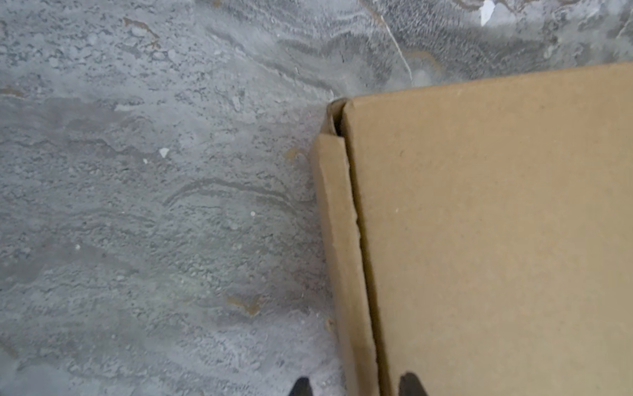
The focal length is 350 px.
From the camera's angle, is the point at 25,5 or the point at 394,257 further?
the point at 25,5

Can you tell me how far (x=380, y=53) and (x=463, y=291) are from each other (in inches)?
4.04

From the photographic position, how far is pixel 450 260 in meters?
0.12

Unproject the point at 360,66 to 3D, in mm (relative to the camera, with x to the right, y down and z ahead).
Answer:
(20, -55, 158)

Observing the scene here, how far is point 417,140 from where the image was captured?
0.404 ft

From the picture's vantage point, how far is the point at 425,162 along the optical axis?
12.3cm

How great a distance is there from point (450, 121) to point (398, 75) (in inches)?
1.80

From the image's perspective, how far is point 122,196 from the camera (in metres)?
0.15

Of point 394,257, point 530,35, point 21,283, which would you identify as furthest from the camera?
point 530,35

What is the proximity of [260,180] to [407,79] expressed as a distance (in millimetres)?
79

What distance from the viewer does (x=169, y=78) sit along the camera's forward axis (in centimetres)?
15.1

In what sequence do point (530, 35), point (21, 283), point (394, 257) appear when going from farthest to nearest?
point (530, 35) → point (21, 283) → point (394, 257)

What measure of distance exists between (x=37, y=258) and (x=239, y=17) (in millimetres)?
117

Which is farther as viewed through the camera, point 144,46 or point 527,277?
point 144,46

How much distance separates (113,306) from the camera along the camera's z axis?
0.15 metres

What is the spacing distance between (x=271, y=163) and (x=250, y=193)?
0.01 metres

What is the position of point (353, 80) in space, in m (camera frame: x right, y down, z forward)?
(0.017, -0.049, 0.158)

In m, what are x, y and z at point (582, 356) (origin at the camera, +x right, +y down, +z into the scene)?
(0.099, 0.055, 0.122)

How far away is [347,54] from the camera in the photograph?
158 millimetres

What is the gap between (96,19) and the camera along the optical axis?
5.86 inches

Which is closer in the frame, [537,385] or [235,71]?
[537,385]

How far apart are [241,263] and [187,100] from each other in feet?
0.22

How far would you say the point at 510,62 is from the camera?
0.17 metres
